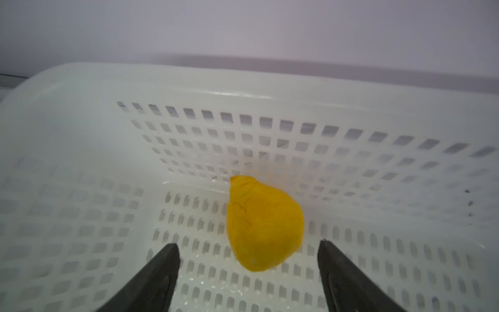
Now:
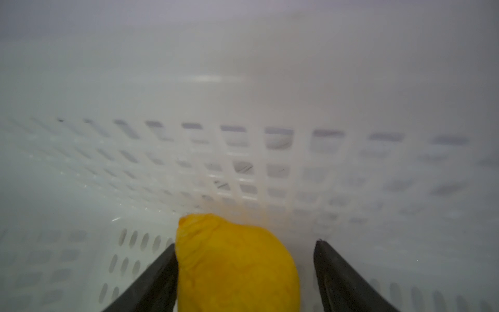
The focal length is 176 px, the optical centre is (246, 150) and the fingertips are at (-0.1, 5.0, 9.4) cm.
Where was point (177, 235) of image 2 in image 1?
[231, 185]
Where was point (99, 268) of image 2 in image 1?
[152, 217]
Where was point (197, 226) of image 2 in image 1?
[244, 180]
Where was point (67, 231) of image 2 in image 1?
[134, 186]
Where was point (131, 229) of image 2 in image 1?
[175, 191]
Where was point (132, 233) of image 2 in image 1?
[175, 194]
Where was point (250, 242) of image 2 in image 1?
[275, 192]
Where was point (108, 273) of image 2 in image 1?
[158, 221]
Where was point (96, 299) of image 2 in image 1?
[151, 238]
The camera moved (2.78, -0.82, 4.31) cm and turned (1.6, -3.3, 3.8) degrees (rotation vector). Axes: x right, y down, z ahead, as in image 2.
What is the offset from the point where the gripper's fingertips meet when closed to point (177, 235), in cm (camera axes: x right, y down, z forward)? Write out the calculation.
In image 1: (231, 185)
Lens distortion: small
Corrected for the turn = (231, 185) rotated by (-1.6, 3.3, -3.8) degrees = (244, 191)
Shift in x = 244 − 177 = 67 px
Pixels from centre = 244 − 246 = -2 px
Depth = (focal length × move right − pixels from centre × move ahead) / shift = (176 × 2.78 − (-2) × 4.31) / 67 = (489.28 − (-8.62)) / 67 = 497.9 / 67 = 7.4 cm
Right of the camera ≈ -2.9 cm
Down from the camera ≈ 3.3 cm
From the fingertips = (right, down, depth) − fingertips = (-2.9, 3.3, 7.4) − (-0.1, 5.0, 9.4) = (-2.8, -1.7, -2.0) cm
If I closed now, would that point be between the fingertips? no
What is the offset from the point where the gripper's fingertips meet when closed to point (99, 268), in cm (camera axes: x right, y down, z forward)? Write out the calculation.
In image 1: (152, 217)
Lens distortion: small
Corrected for the turn = (152, 217) rotated by (-1.6, 3.3, -3.8) degrees = (168, 226)
Shift in x = 168 − 99 = 69 px
Pixels from centre = 168 − 246 = -78 px
Depth = (focal length × move right − pixels from centre × move ahead) / shift = (176 × 2.78 − (-78) × 4.31) / 69 = (489.28 − (-336.18)) / 69 = 825.46 / 69 = 12.0 cm
Right of the camera ≈ -10.1 cm
Down from the camera ≈ 7.5 cm
From the fingertips = (right, down, depth) − fingertips = (-10.1, 7.5, 12.0) − (-0.1, 5.0, 9.4) = (-10.0, 2.5, 2.6) cm
If I closed now, would that point be between the fingertips? no
